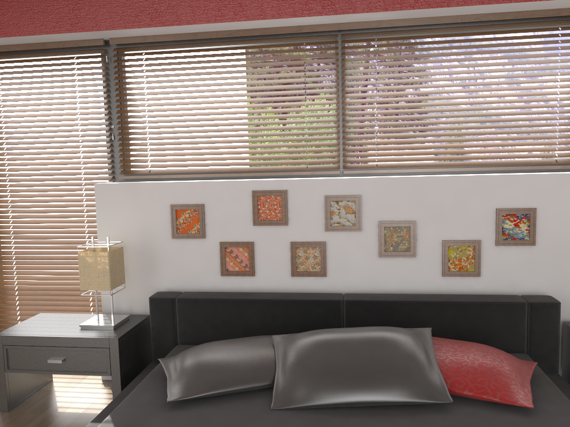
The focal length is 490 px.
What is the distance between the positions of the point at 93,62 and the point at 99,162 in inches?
24.9

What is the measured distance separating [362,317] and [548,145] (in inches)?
58.9

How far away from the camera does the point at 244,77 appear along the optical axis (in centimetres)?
301

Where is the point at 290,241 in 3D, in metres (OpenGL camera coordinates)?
(0.03, -0.16, -2.79)

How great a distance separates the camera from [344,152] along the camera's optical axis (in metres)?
3.02

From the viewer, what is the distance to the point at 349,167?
9.78 ft

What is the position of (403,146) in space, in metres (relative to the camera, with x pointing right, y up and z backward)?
(0.71, 0.40, -2.93)

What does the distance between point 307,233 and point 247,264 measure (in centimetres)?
39

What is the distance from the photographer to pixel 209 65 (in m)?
3.05

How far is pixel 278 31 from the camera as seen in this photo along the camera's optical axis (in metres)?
2.94

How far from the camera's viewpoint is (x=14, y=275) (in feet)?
11.0

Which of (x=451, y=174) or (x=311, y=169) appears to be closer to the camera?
(x=451, y=174)

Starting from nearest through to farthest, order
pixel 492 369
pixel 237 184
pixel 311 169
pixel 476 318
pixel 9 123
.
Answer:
pixel 492 369 → pixel 476 318 → pixel 237 184 → pixel 311 169 → pixel 9 123

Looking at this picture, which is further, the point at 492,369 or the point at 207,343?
the point at 207,343

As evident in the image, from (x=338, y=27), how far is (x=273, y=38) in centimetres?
40

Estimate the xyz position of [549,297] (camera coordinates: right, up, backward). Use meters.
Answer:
(1.36, -0.43, -2.53)

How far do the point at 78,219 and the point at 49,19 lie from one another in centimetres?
124

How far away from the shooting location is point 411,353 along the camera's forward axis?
2044 millimetres

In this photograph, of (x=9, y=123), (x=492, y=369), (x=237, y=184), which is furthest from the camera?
(x=9, y=123)

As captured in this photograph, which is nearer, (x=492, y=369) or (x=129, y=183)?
(x=492, y=369)

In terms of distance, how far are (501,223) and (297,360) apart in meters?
1.34

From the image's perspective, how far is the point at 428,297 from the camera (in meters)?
2.57

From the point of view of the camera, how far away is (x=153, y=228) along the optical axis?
2897 mm
